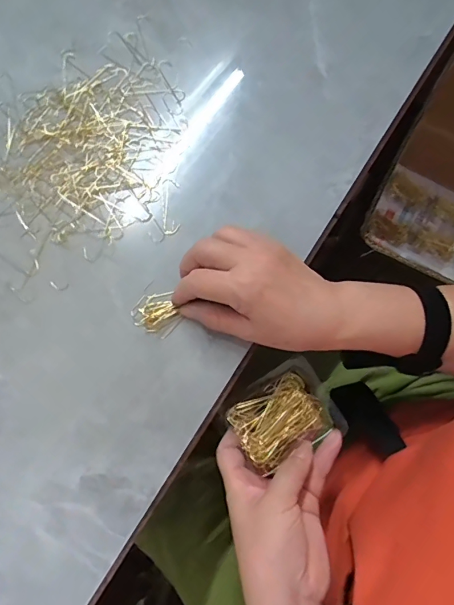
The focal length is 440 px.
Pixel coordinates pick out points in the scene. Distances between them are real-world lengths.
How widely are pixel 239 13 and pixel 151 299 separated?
0.313 meters

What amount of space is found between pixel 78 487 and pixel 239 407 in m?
0.136

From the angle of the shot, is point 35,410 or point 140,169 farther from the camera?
point 140,169

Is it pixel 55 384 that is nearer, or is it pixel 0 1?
pixel 55 384

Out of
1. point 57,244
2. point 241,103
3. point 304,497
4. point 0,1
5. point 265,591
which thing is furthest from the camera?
point 0,1

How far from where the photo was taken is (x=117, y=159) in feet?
1.331

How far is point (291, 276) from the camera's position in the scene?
326 mm

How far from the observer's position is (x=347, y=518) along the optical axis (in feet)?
1.200

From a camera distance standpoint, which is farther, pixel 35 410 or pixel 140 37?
pixel 140 37

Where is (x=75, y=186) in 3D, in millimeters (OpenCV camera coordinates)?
(-137, -105, 396)

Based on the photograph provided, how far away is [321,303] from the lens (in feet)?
1.056

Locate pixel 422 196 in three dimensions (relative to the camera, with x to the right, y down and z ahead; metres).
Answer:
(0.363, -0.196, 0.814)

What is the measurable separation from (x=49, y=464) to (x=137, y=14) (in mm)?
450

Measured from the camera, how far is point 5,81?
0.431 meters

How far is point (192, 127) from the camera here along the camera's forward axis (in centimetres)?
41.9

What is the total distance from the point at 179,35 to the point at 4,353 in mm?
361

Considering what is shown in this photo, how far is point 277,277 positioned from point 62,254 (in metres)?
0.189

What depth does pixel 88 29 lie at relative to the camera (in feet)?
1.496

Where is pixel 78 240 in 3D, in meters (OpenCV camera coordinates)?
(-0.129, -0.054, 0.382)

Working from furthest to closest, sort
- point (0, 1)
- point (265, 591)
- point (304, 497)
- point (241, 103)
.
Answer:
point (0, 1), point (241, 103), point (304, 497), point (265, 591)

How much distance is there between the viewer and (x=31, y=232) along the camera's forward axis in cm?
38.4

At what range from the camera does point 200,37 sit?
0.451 m

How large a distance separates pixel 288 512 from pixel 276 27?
0.448 m
